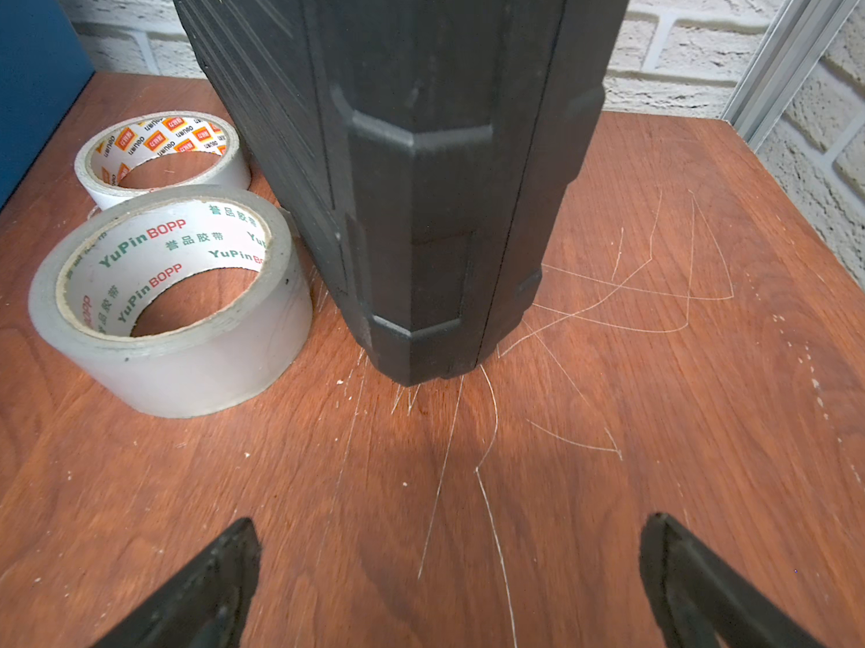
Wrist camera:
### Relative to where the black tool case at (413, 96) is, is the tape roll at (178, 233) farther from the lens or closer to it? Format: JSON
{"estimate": "farther"}

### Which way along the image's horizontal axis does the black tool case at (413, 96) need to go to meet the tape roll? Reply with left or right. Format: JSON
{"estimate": "left"}

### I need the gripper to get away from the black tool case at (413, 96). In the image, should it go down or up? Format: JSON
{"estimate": "down"}

